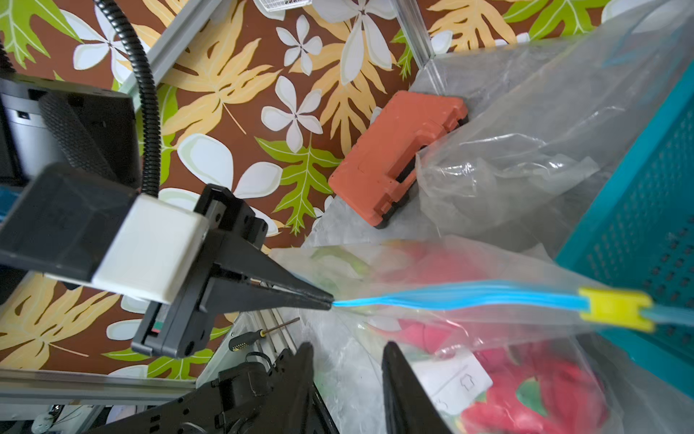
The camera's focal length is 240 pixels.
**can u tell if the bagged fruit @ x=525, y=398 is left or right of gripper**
right

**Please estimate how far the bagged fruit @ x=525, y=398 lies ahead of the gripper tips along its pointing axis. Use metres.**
approx. 0.046 m

